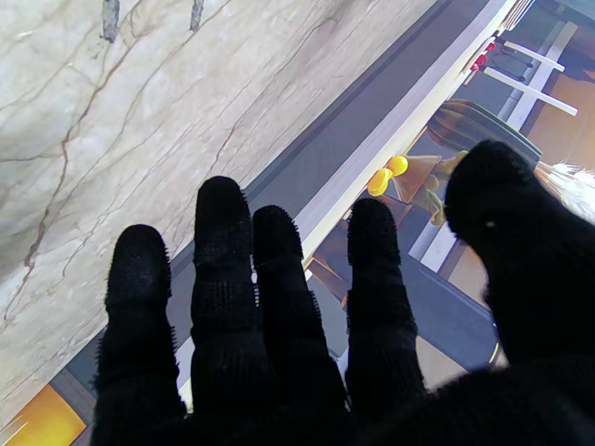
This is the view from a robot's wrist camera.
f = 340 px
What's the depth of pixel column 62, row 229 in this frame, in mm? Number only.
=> 216
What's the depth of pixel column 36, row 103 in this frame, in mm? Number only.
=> 145
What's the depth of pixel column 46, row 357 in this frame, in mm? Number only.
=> 317
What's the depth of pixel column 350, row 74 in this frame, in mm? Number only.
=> 570
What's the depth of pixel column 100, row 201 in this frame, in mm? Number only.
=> 230
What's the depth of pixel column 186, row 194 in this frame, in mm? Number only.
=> 344
